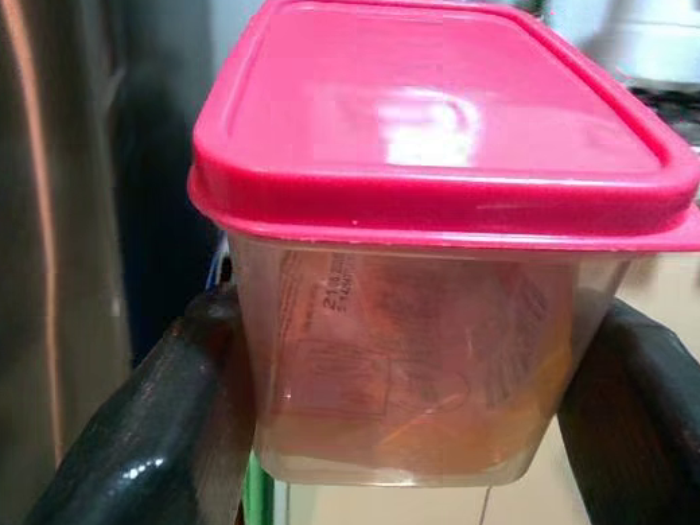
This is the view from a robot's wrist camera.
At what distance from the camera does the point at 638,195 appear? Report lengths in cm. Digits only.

6.0

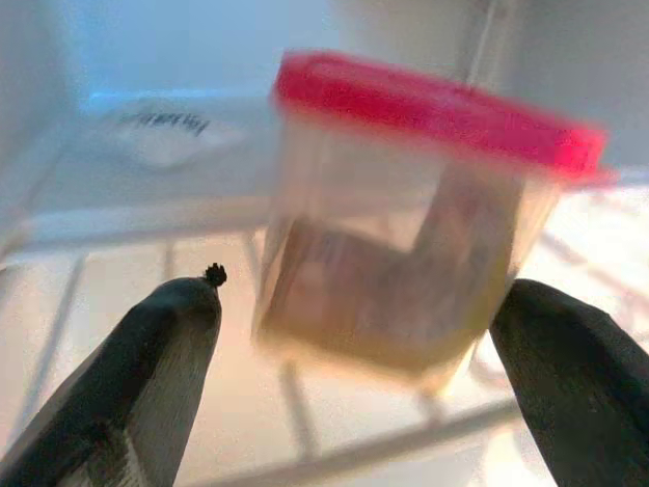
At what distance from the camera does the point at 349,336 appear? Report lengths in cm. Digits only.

9.2

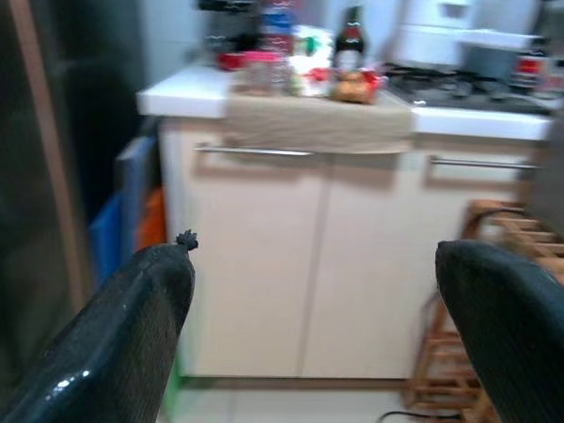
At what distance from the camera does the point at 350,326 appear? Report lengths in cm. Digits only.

90.7

